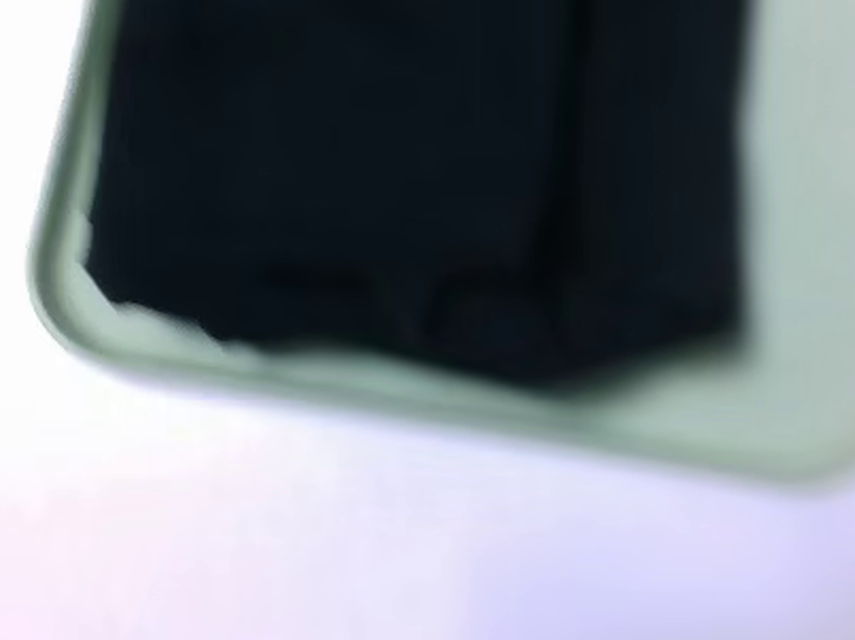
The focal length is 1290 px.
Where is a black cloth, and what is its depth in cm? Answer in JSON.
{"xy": [425, 98], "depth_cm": 36.1}
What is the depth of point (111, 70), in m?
0.384
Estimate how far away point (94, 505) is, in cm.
39.6
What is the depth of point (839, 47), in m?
0.408
